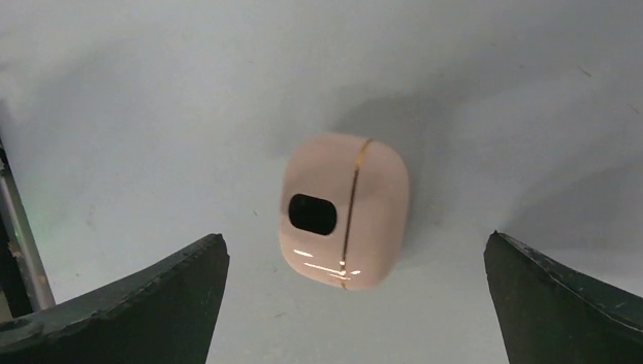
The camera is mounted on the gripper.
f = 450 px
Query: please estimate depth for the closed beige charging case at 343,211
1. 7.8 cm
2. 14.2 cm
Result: 2.
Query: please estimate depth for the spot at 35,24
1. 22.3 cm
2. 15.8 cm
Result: 1.
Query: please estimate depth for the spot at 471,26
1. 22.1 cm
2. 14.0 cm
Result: 2.
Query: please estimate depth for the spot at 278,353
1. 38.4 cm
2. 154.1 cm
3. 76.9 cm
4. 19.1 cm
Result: 4.
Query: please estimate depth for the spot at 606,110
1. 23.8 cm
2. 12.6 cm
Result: 2.
